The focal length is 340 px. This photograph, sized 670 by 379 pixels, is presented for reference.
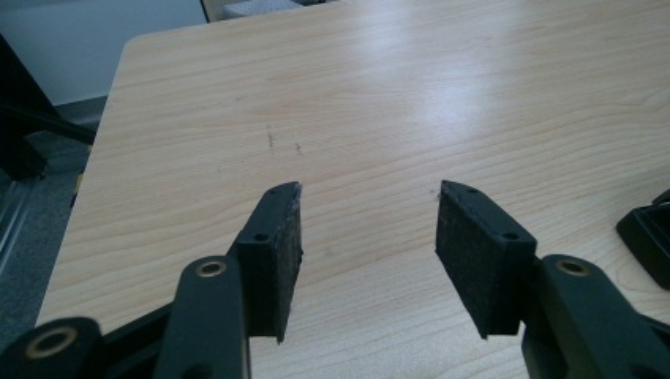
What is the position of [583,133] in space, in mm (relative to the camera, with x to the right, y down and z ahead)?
(195, -44, 267)

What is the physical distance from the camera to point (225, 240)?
0.219 meters

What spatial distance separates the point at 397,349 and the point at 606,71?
13.20 inches

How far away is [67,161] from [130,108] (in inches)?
47.69

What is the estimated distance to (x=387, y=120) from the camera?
293mm

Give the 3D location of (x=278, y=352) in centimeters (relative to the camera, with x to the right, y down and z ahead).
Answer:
(-2.8, 8.2, 17.1)

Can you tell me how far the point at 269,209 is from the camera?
88 mm

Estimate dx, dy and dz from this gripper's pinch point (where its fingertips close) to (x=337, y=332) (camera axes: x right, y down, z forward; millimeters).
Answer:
(-9, 66, 62)

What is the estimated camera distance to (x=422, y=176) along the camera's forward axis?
247 millimetres

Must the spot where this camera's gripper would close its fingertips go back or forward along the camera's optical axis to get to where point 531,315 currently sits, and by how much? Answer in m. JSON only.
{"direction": "back", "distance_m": 0.043}

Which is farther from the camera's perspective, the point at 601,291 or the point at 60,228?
the point at 60,228

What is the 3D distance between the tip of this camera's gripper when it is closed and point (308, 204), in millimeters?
125

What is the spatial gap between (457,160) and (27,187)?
4.889 feet

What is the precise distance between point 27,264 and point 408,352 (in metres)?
1.214

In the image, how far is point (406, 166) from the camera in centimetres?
25.4

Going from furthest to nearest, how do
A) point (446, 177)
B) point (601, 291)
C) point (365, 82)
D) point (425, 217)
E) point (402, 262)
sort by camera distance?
point (365, 82) > point (446, 177) > point (425, 217) > point (402, 262) > point (601, 291)

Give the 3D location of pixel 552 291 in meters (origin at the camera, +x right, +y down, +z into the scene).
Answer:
(0.040, 0.019, 0.063)

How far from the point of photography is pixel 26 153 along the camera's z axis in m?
1.156

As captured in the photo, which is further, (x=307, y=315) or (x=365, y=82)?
(x=365, y=82)

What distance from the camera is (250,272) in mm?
74

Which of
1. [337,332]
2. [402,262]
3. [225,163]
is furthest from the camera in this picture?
[225,163]

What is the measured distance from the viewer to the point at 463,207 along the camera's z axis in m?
0.089

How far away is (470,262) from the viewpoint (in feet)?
0.279

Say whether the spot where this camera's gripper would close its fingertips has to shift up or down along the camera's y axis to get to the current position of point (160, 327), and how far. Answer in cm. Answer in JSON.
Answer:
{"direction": "down", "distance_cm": 1.9}

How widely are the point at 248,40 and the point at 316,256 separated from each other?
32.3cm

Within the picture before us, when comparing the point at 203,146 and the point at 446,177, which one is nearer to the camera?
the point at 446,177

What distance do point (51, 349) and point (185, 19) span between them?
1452 mm
